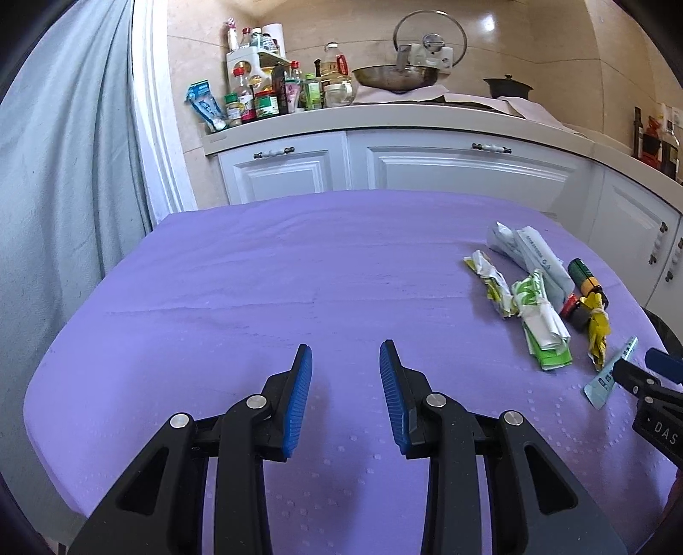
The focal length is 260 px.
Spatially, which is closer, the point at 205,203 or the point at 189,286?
the point at 189,286

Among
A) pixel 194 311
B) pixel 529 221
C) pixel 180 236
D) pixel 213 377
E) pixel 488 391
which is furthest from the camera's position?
pixel 180 236

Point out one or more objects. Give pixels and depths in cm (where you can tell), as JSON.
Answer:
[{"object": "beige tiled wall", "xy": [533, 42]}, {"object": "glass lid", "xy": [428, 37]}, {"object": "white cabinets", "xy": [460, 170], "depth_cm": 61.8}, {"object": "dark pot", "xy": [507, 87]}, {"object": "metal pan", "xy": [394, 76], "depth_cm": 61.8}]

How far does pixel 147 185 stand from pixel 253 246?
0.379 meters

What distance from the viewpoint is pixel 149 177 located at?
1.416 feet

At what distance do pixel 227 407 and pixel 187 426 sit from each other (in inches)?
3.91

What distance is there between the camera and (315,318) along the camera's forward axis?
212 mm

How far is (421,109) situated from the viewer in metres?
0.522

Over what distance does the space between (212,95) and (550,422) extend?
100.4 cm

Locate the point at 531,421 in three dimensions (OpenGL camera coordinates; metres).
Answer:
(0.116, -0.084, -0.116)

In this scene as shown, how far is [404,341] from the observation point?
0.605ft

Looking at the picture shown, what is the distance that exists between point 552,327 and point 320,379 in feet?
0.547

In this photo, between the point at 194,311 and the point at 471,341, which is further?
the point at 194,311

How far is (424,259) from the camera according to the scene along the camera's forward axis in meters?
0.268

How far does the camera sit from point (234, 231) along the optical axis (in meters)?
0.368

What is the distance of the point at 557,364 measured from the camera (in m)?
0.134

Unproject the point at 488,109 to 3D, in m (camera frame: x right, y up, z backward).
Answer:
(0.398, 0.494, -0.525)

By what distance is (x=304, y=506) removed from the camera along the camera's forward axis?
0.098m
